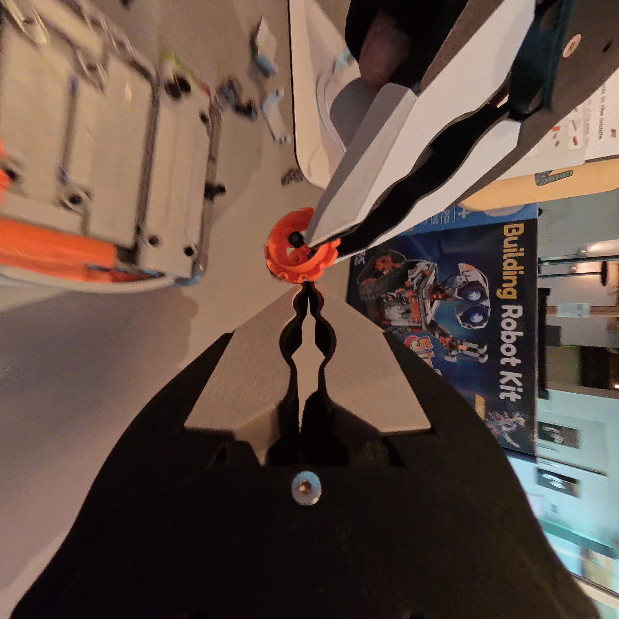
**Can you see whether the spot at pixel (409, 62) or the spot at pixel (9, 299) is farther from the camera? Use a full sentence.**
Checking the spot at pixel (409, 62) against the spot at pixel (9, 299), the farther from the camera turns out to be the spot at pixel (9, 299).

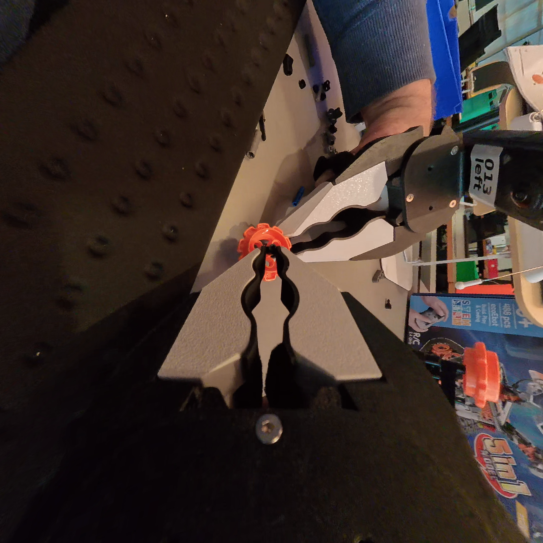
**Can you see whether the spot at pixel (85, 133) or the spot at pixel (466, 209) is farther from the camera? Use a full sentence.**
Checking the spot at pixel (85, 133) against the spot at pixel (466, 209), the farther from the camera turns out to be the spot at pixel (466, 209).

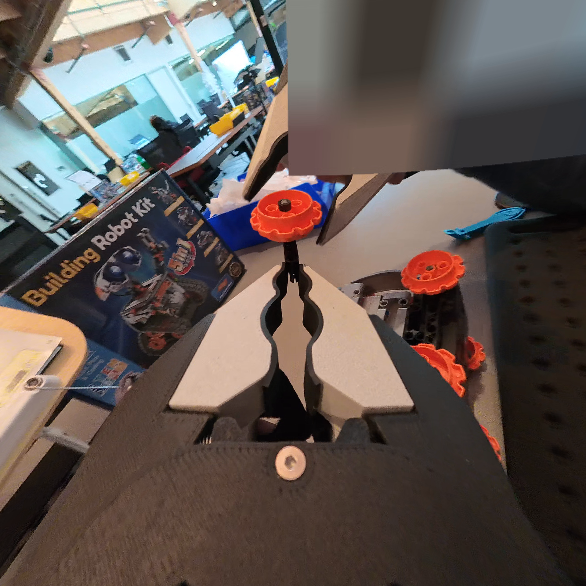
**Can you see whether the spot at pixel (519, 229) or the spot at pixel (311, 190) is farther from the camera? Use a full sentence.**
Checking the spot at pixel (519, 229) against the spot at pixel (311, 190), the farther from the camera turns out to be the spot at pixel (311, 190).

